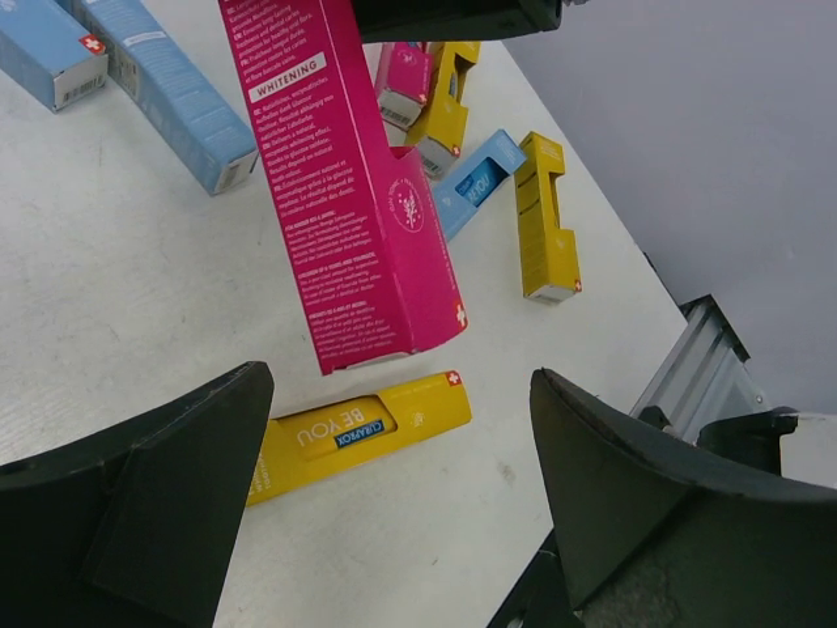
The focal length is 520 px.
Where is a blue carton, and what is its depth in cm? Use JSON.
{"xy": [478, 175], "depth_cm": 42.9}
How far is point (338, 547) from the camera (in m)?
0.299
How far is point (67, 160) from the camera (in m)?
0.287
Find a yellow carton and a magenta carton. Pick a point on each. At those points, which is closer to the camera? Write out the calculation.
Yellow carton: at (309, 445), depth ~ 28.3 cm
Magenta carton: at (353, 199), depth ~ 13.9 cm
Compare the depths: 13.9 < 28.3
Closer: magenta carton
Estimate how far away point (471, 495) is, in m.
0.358
